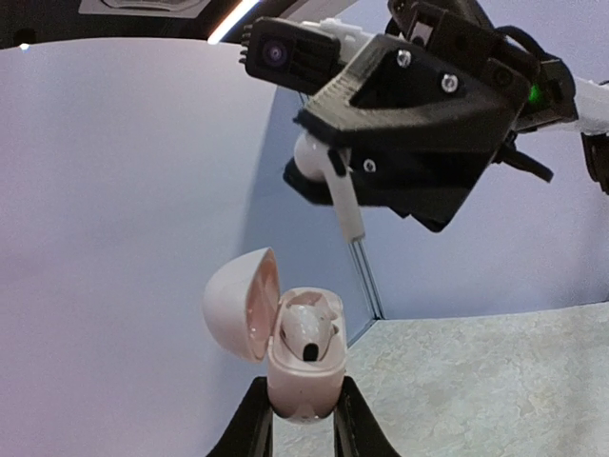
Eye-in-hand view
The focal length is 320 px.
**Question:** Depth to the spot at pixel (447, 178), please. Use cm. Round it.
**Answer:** 13

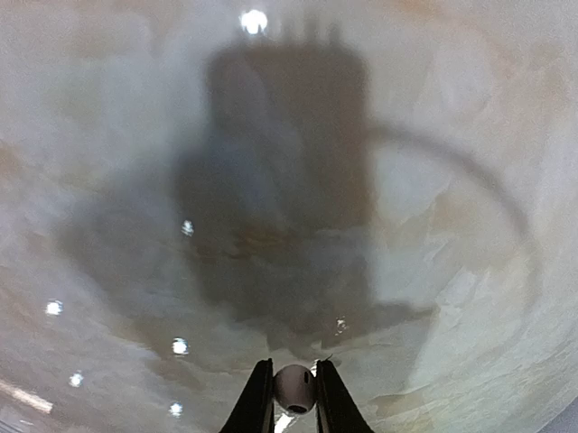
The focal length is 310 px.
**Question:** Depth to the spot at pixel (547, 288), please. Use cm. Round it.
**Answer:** 11

